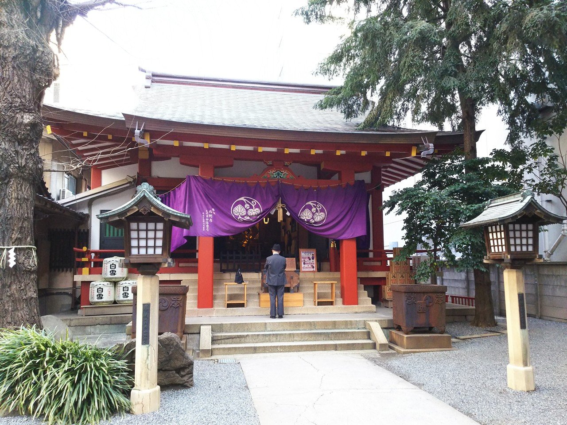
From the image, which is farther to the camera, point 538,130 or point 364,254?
point 364,254

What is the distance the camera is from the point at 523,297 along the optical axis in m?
5.34

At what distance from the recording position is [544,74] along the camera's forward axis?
8.90 meters

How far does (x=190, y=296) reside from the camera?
9.48m

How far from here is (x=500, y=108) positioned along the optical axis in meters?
10.1

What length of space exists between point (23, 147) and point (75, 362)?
3.21 m

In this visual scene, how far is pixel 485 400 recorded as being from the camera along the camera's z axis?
4844 millimetres

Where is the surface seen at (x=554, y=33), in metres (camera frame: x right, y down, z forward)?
(4.95, -3.27, 7.27)

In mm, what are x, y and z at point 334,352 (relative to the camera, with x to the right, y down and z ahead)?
(948, 2611, 7441)

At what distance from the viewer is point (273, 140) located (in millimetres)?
9125

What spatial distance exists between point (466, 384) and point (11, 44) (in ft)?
26.0

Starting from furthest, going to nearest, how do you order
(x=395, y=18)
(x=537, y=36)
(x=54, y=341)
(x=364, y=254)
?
(x=364, y=254) → (x=395, y=18) → (x=537, y=36) → (x=54, y=341)

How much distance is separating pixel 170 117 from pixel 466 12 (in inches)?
267

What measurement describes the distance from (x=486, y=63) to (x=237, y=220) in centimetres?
625

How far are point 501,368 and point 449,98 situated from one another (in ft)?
22.1

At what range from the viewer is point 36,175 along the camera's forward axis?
19.4 feet

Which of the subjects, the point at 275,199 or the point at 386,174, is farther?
the point at 386,174

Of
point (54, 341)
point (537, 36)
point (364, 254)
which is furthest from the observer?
point (364, 254)

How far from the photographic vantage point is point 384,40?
335 inches

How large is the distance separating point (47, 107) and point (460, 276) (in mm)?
12839

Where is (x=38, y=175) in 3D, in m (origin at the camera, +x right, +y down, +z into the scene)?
(-3.67, -0.55, 5.96)

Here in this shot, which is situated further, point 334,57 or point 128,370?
point 334,57

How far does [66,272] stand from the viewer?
399 inches
